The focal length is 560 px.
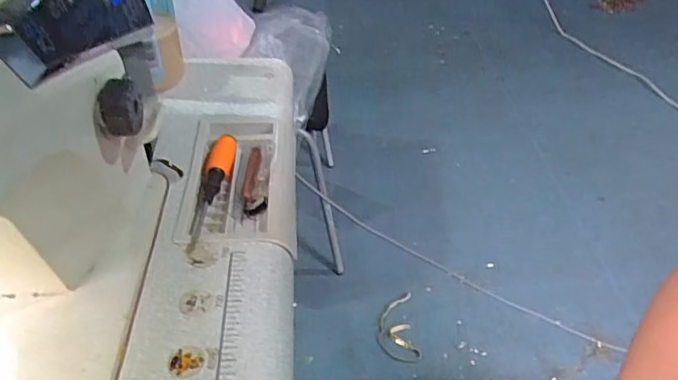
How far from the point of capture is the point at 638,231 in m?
1.548

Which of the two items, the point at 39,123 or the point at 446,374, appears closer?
the point at 39,123

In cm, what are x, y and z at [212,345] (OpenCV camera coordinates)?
(-8.7, 10.8, 38.8)

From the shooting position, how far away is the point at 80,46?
398mm

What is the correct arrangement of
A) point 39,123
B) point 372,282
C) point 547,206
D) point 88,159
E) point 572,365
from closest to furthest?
1. point 39,123
2. point 88,159
3. point 572,365
4. point 372,282
5. point 547,206

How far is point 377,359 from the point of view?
1.171 metres

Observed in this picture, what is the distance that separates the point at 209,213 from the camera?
51.1 cm

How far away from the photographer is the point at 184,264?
44.6 centimetres

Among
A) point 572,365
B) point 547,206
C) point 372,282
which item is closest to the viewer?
point 572,365

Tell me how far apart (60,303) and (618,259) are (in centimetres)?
137.6

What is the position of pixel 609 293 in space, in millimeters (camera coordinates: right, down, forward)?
(636, 243, 1313)

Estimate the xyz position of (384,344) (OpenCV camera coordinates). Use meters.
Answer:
(0.098, 0.333, 1.202)

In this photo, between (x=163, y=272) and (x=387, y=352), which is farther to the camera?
(x=387, y=352)

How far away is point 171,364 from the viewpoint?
0.378 meters

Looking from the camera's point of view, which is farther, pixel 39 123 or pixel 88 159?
pixel 88 159

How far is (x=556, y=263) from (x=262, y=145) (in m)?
1.030

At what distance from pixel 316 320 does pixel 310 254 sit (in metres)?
0.183

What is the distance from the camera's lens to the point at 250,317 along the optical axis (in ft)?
1.336

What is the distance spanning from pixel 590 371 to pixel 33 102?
43.97 inches

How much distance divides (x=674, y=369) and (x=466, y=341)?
0.954m

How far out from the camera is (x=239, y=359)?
380 mm

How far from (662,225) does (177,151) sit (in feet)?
4.839

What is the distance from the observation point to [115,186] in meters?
0.454
